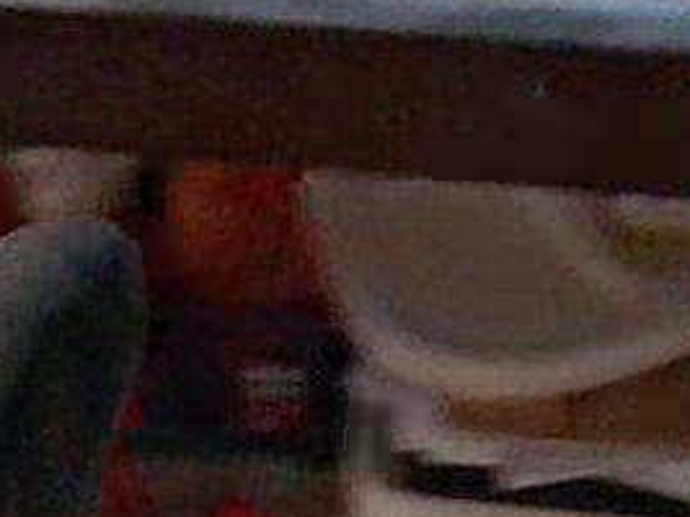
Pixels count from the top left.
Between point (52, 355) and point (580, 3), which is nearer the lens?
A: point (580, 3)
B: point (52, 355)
B: point (52, 355)
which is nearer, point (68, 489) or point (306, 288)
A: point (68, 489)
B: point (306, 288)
A: point (68, 489)
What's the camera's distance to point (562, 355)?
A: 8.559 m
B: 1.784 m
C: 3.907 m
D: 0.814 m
D: 0.814 m
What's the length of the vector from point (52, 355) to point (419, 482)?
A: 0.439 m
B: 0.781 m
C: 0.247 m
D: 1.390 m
B: 0.781 m
